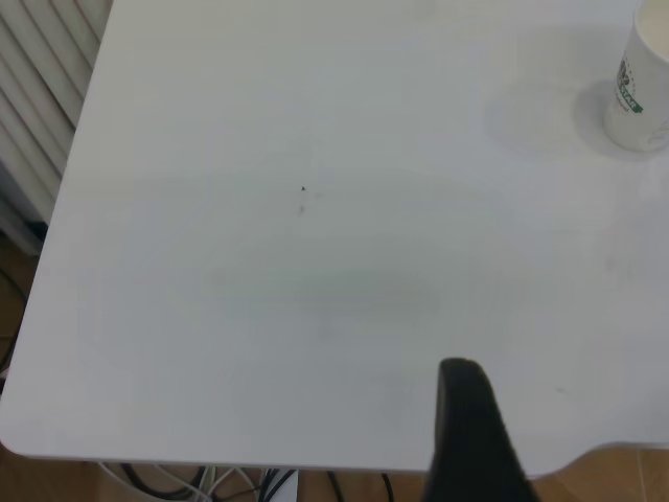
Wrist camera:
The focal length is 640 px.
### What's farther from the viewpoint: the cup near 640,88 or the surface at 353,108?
The surface at 353,108 lies farther out.

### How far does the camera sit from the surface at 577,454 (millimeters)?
Around 450 mm.

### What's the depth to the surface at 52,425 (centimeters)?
47.7 cm, roughly.

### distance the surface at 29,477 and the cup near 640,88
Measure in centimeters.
119.8 cm or so.

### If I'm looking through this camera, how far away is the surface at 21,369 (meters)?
It's roughly 0.497 m from the lens.

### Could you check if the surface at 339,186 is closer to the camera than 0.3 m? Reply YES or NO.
NO

